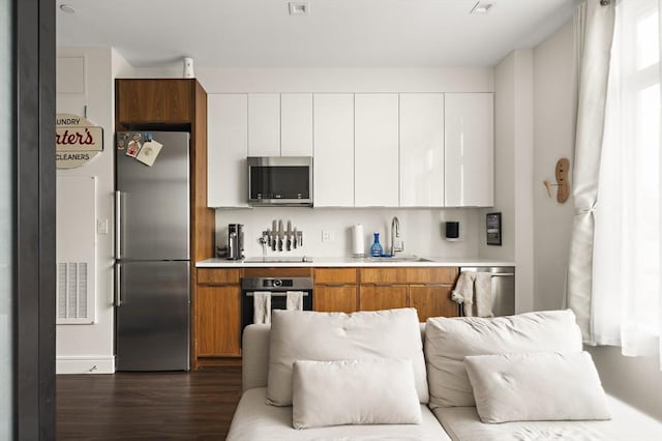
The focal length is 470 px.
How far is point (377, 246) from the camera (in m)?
4.750
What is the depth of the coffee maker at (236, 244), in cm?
442.6
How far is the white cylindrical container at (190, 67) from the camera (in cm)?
419.9
